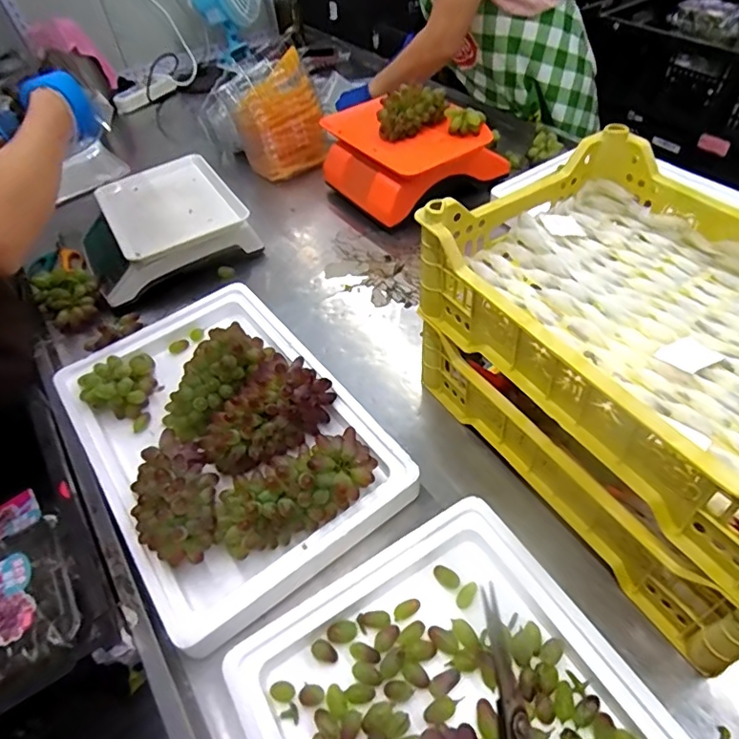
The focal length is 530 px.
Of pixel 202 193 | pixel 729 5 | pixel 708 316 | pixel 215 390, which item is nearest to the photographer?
pixel 708 316

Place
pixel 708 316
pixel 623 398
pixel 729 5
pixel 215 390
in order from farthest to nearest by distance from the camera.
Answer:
pixel 729 5, pixel 215 390, pixel 708 316, pixel 623 398

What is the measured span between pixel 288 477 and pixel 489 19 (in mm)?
985

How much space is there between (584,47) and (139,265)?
98.5cm

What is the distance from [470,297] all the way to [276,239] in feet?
1.81

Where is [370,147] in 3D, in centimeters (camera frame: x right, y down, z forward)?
(0.3, -40.3, 96.4)

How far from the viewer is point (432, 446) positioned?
26.72 inches

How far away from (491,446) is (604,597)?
19.9 cm

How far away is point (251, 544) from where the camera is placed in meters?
0.53

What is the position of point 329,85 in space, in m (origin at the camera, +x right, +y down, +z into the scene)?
(-0.097, -0.698, 1.305)

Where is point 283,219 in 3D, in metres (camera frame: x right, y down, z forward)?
(-0.169, -0.295, 1.041)

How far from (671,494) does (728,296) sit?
25.2cm

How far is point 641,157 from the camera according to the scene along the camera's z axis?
617 millimetres

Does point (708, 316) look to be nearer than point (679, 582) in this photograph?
No

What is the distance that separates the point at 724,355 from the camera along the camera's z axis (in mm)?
497

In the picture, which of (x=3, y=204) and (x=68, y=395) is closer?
(x=3, y=204)

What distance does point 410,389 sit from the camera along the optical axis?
2.397ft

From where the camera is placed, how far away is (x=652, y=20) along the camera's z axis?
1462 millimetres

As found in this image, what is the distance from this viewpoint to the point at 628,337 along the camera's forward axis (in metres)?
0.53

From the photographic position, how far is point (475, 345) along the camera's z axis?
0.58 meters

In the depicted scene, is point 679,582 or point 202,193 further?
point 202,193

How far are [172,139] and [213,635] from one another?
1354 millimetres

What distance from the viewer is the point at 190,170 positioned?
3.264ft
